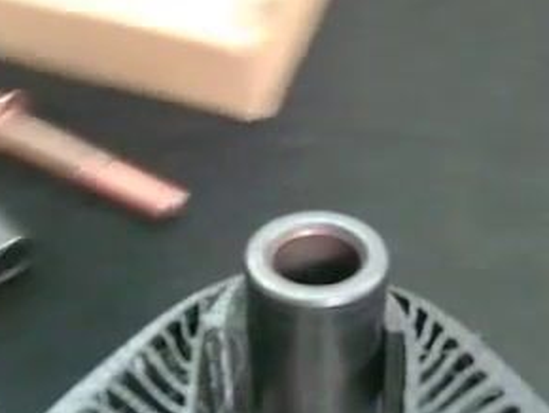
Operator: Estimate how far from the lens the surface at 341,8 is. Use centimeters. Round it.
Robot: In this image, the depth of the surface at 341,8 is roughly 31 cm.
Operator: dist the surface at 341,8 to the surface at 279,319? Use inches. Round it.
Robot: The surface at 279,319 lies at a distance from the surface at 341,8 of about 9 in.
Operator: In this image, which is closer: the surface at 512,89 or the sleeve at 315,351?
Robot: Between the surface at 512,89 and the sleeve at 315,351, the one that comes first in depth is the sleeve at 315,351.
